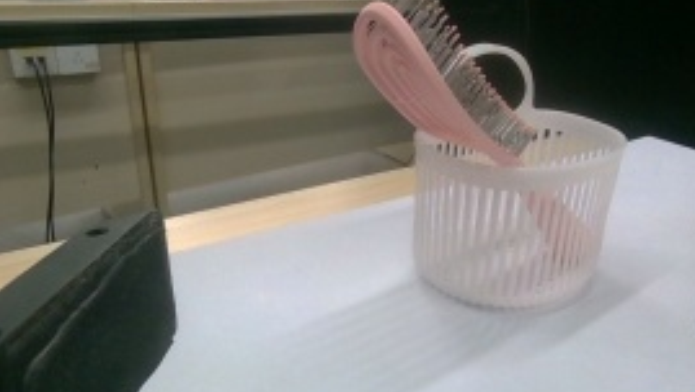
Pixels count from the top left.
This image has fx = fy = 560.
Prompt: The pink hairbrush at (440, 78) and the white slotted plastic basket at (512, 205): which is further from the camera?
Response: the white slotted plastic basket

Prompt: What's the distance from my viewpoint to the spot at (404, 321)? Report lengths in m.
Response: approx. 0.319 meters

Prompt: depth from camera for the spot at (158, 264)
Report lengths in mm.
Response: approx. 87 millimeters

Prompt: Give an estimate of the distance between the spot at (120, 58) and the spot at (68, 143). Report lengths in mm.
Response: approx. 231 millimeters

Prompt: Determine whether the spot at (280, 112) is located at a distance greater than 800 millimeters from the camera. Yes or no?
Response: yes

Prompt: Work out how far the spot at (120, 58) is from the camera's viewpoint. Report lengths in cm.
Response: approx. 133.3 centimeters

